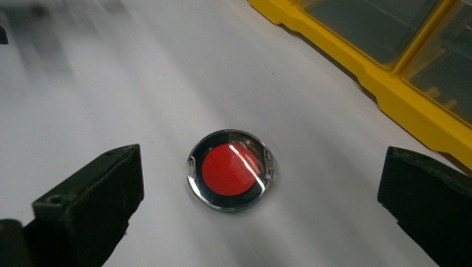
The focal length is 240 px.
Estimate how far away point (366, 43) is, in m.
0.197
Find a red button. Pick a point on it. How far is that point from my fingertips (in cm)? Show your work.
Where the fingertips would meet: at (254, 147), depth: about 11.2 cm
Red button: at (229, 168), depth: about 17.4 cm
Forward = object depth - fingertip depth = 17.4 - 11.2 = 6.2 cm
Right of the fingertips: about -1.3 cm
Down from the fingertips: about 1.9 cm
Distance = sqrt(forward^2 + right^2 + down^2) = sqrt(6.2^2 + (-1.3)^2 + 1.9^2) = 6.6 cm
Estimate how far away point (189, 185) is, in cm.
16.9
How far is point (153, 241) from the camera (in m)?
0.155
